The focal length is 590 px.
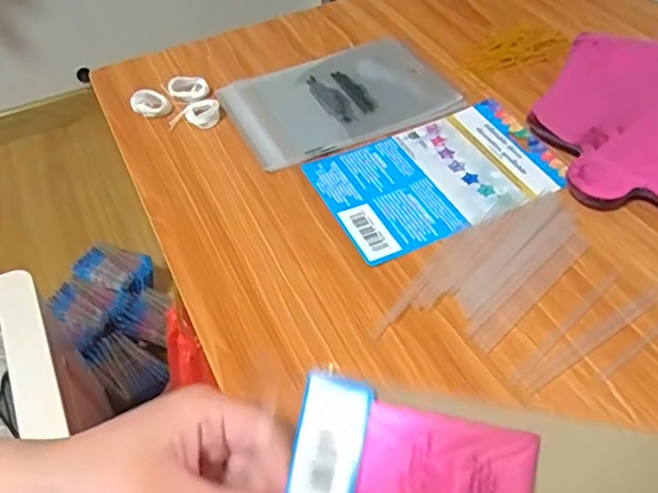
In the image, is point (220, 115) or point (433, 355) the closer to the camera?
point (433, 355)

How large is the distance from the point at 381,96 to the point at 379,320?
23.6cm

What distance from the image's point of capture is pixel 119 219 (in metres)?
1.559

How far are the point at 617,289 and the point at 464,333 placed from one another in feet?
0.354

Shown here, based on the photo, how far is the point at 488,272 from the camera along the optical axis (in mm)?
380

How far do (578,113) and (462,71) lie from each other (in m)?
0.119

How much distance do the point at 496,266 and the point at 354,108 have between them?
20.8 cm

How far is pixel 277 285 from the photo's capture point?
1.265 feet

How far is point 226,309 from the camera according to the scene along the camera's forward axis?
374 mm

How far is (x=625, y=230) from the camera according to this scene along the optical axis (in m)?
0.412

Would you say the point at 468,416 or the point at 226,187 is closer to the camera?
the point at 468,416

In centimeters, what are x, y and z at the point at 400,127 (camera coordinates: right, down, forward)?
(6.0, -10.0, 49.7)

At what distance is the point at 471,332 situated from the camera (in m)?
0.356

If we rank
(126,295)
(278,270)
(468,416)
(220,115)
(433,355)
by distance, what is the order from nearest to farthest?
(468,416) < (433,355) < (278,270) < (220,115) < (126,295)

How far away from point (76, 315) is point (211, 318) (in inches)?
36.04

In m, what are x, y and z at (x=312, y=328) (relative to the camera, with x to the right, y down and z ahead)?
(-0.010, 0.052, 0.370)

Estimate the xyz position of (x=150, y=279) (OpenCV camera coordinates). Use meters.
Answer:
(-0.370, 0.069, 1.226)

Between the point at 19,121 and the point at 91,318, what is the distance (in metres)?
0.895

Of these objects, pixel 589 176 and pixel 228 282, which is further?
pixel 589 176

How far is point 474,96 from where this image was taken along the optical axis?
518 mm

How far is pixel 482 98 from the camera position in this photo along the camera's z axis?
51.7 cm

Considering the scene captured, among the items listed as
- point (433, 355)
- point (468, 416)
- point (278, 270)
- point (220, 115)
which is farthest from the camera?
point (220, 115)

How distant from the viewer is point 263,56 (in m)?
0.609
